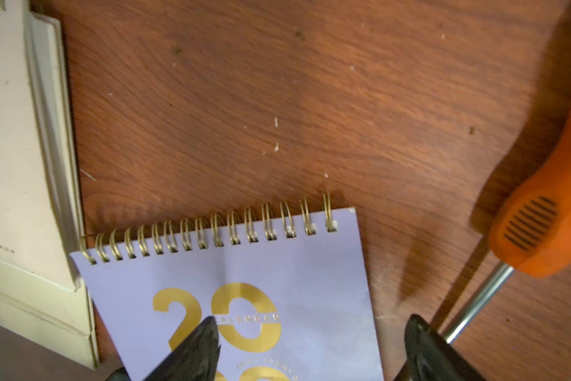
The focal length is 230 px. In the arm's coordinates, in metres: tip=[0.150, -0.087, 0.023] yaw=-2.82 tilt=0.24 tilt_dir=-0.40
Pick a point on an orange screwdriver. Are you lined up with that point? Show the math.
Orange screwdriver: at (554, 216)
Going straight down, the gripper lands at: (321, 305)
Gap right in the picture ≈ 0.069 m
Gap up in the picture ≈ 0.054 m
Picture right, in the arm's axes = (cos(yaw), sin(yaw)) = (cos(-2.82), sin(-2.82)) = (-0.949, -0.316)
Picture up, in the arm's axes = (-sin(yaw), cos(yaw)) = (0.316, -0.949)
Move = gap right · picture right + gap up · picture up = 0.069 · (-0.949, -0.316) + 0.054 · (0.316, -0.949) = (-0.048, -0.073) m
New position = tip + move = (0.150, -0.087) + (-0.048, -0.073) = (0.102, -0.160) m
Distance to move = √((-0.048)² + (-0.073)²) = 0.087 m
Lined up (within 0.02 m)? 0.087 ≥ 0.02, so no
